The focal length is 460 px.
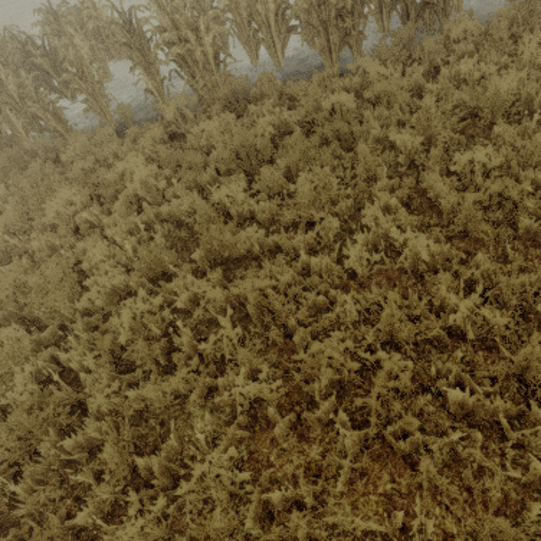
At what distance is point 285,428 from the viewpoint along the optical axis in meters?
4.49

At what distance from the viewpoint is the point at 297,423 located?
4555 millimetres

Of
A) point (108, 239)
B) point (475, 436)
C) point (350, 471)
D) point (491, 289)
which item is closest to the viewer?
point (475, 436)

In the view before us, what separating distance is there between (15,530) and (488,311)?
4761mm

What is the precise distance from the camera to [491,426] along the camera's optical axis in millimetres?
4119

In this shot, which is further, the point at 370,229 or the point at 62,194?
the point at 62,194

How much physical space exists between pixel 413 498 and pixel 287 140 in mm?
4507

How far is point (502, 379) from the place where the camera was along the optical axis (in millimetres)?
4294

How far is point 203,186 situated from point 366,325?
330 centimetres

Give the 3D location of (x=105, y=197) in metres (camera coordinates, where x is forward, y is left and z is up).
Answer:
(6.92, 2.56, 1.14)

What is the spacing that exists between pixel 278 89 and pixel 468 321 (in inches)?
190

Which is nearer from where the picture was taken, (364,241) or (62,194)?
(364,241)

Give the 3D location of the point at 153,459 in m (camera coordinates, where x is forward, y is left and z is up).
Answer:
(4.31, 1.06, -1.66)

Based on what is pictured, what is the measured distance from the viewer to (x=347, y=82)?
697 cm

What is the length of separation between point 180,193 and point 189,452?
353 centimetres

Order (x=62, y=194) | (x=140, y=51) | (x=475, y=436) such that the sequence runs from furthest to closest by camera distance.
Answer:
(x=140, y=51) > (x=62, y=194) > (x=475, y=436)

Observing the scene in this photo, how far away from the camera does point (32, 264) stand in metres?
6.71

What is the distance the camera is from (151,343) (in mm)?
5231

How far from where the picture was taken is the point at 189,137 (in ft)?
24.3

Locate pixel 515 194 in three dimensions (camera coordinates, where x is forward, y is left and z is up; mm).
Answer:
(4749, -2475, 791)

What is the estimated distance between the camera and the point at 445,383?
411 centimetres

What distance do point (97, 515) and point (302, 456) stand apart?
81.1 inches

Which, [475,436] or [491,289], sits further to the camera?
[491,289]
